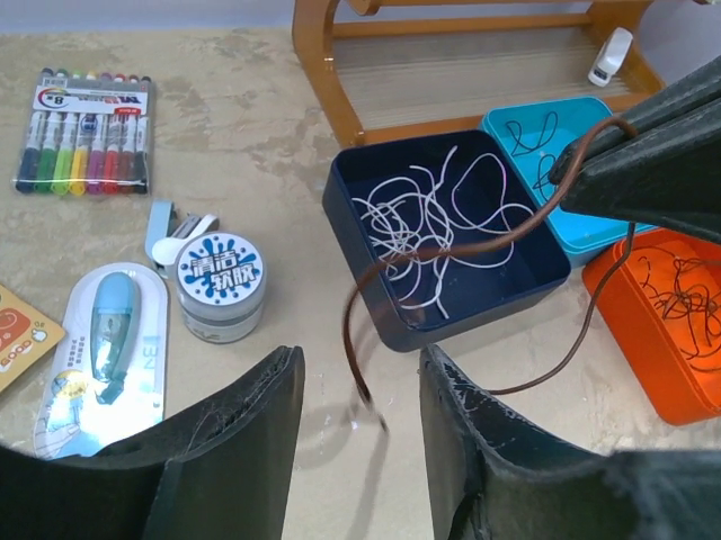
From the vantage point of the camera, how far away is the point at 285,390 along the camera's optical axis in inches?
4.63

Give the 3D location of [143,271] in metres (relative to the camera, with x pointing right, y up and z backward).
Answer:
(-0.178, -0.002, -0.406)

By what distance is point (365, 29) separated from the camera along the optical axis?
0.591m

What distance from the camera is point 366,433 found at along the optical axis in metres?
0.388

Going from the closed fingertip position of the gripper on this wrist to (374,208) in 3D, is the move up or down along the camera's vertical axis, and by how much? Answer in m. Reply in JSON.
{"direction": "up", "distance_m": 0.087}

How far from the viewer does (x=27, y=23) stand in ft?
1.646

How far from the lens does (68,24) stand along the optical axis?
514 millimetres

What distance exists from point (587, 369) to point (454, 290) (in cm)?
15.2

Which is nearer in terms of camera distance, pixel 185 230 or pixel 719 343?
pixel 185 230

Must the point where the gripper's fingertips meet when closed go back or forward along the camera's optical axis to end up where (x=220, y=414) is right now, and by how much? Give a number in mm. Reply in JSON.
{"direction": "back", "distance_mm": 59}

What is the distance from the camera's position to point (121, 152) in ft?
1.460

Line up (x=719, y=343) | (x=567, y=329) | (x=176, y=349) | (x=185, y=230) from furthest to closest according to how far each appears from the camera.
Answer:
(x=719, y=343) > (x=567, y=329) > (x=185, y=230) > (x=176, y=349)

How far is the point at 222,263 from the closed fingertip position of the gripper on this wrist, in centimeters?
23.0

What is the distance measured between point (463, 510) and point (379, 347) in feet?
1.168

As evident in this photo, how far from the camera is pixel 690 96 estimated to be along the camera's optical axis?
10.6 cm

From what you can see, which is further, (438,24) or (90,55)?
(438,24)

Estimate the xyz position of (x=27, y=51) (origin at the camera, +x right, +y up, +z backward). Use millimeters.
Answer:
(-326, 215, -491)

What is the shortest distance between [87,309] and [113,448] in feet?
1.152

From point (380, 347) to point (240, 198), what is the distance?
0.630ft

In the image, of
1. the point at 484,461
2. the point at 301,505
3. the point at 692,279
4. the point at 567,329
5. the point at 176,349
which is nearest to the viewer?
the point at 484,461

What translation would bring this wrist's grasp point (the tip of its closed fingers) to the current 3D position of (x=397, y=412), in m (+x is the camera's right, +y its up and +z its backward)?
(0.031, -0.093, -0.253)

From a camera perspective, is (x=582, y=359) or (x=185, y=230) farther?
(x=582, y=359)

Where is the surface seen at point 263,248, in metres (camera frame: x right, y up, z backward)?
(-0.088, 0.020, -0.445)

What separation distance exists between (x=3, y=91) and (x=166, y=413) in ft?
1.127

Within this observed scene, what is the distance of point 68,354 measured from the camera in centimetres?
36.4

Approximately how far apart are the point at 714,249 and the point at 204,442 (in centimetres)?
64.8

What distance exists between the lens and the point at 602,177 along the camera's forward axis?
0.110 meters
